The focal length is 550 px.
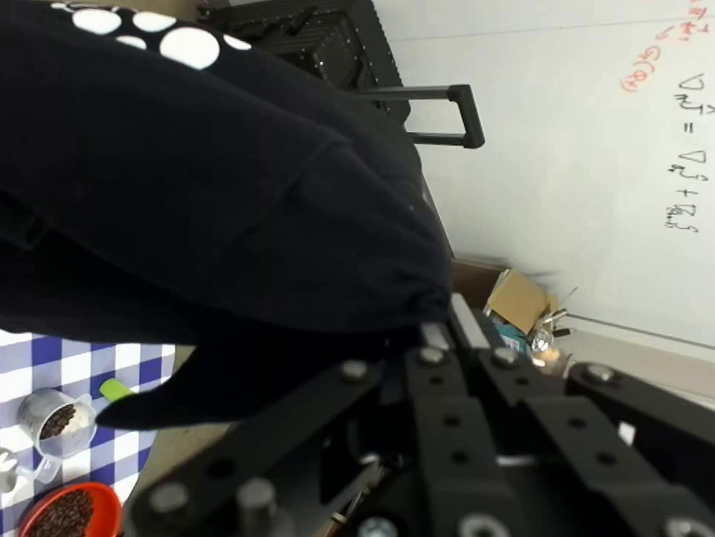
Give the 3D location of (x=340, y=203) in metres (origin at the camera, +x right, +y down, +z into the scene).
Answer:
(-0.005, -0.018, 0.154)

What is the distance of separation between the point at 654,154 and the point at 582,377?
1347 millimetres

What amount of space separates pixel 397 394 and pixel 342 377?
0.014 m

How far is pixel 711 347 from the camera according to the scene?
1476mm

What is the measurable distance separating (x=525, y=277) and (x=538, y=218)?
0.182 m

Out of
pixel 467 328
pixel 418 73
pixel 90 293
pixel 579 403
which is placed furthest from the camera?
pixel 418 73

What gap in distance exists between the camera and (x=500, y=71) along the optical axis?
1377 millimetres

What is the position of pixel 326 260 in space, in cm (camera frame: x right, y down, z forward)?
(-0.9, -0.2, 15.4)

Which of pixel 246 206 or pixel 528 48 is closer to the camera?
pixel 246 206

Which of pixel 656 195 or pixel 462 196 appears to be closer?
pixel 656 195

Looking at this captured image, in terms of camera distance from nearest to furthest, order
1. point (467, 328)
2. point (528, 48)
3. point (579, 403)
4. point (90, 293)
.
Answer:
point (579, 403), point (467, 328), point (90, 293), point (528, 48)

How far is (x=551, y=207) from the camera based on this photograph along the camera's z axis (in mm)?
1516

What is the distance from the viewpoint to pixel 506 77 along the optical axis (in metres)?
1.377

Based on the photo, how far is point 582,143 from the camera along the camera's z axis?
1363 millimetres

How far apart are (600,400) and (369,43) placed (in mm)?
1400

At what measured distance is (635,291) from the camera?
150.7 cm

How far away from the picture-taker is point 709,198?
126.9cm

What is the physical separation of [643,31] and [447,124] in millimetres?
561

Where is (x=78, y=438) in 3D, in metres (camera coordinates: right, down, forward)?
(-0.416, 0.254, 0.797)

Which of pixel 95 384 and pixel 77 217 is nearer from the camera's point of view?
pixel 77 217

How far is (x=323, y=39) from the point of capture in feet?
4.233

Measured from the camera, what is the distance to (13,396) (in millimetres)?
773

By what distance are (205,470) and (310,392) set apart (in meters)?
0.029
